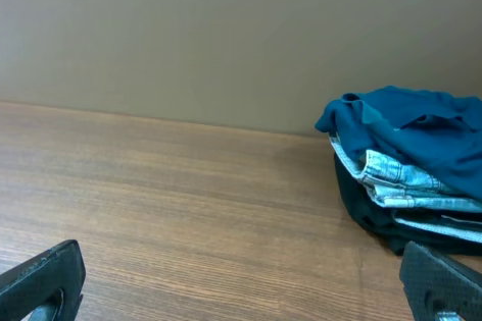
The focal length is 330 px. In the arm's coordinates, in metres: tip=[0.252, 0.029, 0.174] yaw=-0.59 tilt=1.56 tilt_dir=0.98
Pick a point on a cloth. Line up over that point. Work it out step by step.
Cloth: at (433, 128)
Spot straight below the gripper: below the image
Gap right in the image ≈ 0.237 m
Gap up in the image ≈ 0.318 m
Image right, in the arm's axes = (cos(yaw), sin(yaw)) = (cos(-0.59), sin(-0.59)) = (0.831, -0.556)
Image up, in the arm's axes = (-sin(yaw), cos(yaw)) = (0.556, 0.831)
Move = gap right · image right + gap up · image up = 0.237 · (0.831, -0.556) + 0.318 · (0.556, 0.831) = (0.374, 0.132) m
Target = tip + move = (0.252, 0.029) + (0.374, 0.132) = (0.626, 0.161) m
Distance to move = √(0.374² + 0.132²) = 0.397 m
Lined up to begin with (within 0.02 m)? 0.397 ≥ 0.02, so no
